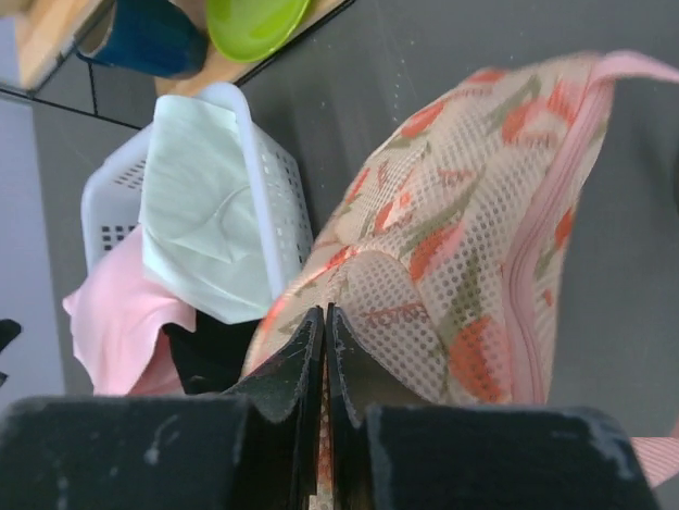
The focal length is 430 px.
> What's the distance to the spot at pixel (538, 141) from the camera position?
171 mm
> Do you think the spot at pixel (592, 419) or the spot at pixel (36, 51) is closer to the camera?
the spot at pixel (592, 419)
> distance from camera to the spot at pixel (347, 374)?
88 mm
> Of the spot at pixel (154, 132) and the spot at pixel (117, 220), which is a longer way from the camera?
the spot at pixel (117, 220)
